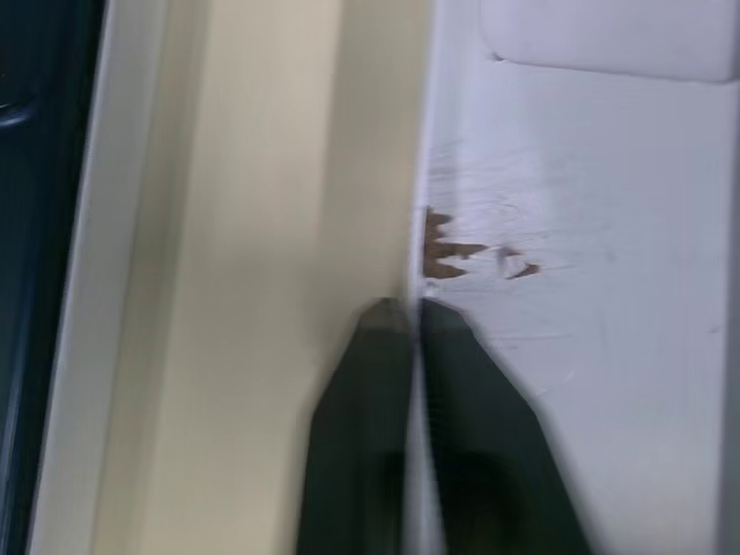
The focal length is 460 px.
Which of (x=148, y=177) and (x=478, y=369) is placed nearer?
(x=478, y=369)

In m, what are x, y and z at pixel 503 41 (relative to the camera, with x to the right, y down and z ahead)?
(0.034, -0.058, 0.111)

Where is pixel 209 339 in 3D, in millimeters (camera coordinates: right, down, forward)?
(-37, 15, 111)

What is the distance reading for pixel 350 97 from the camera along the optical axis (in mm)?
115

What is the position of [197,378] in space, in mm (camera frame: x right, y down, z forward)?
(-40, 24, 110)

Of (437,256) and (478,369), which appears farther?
(437,256)

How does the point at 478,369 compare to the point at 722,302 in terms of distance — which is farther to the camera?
the point at 722,302

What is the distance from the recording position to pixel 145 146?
10.9 cm

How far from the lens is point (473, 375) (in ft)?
0.230

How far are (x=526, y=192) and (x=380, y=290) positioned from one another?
4.2 cm

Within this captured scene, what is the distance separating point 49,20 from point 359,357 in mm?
98

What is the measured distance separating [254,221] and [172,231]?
0.065ft

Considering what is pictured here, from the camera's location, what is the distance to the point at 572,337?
108mm

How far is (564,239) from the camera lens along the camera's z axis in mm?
108

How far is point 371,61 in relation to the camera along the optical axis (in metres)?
0.115

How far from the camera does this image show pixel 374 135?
0.113 metres

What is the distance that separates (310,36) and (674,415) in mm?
131

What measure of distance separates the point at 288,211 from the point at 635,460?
0.338 ft

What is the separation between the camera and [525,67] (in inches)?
4.39

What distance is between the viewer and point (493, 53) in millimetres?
111

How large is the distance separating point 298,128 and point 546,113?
2.41 inches
